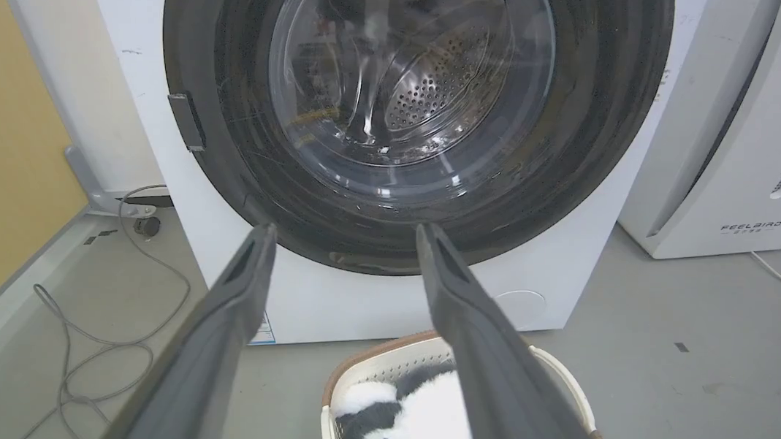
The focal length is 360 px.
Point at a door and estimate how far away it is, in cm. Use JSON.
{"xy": [226, 106], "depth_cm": 37.0}
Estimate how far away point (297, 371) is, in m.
0.635
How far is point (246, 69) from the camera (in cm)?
36.6
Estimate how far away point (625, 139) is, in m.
0.374
